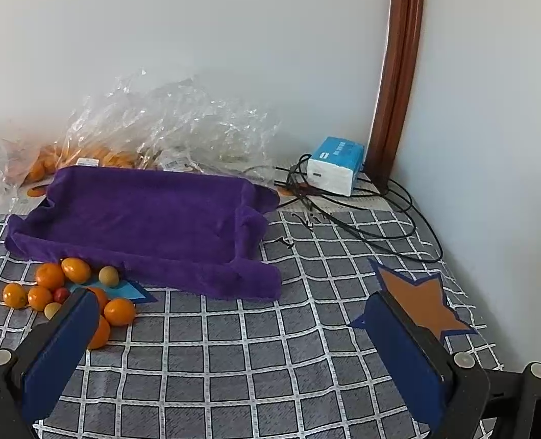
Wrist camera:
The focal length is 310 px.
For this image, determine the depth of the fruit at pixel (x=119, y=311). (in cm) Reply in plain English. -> The range from the camera to the fruit at pixel (x=119, y=311) is 30.4 centimetres.
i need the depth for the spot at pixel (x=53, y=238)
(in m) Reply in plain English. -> The camera is separated from the spot at pixel (x=53, y=238) by 0.385 metres.
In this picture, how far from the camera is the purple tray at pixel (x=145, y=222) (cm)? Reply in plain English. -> In this image, the depth of the purple tray at pixel (x=145, y=222) is roughly 45.0 centimetres.
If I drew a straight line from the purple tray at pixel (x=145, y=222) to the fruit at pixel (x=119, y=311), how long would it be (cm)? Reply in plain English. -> The segment joining the purple tray at pixel (x=145, y=222) and the fruit at pixel (x=119, y=311) has a length of 17.8 centimetres.
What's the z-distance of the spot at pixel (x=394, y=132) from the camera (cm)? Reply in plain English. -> In camera coordinates, the spot at pixel (x=394, y=132) has a depth of 66.4 centimetres.
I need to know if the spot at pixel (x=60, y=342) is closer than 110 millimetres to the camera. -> Yep
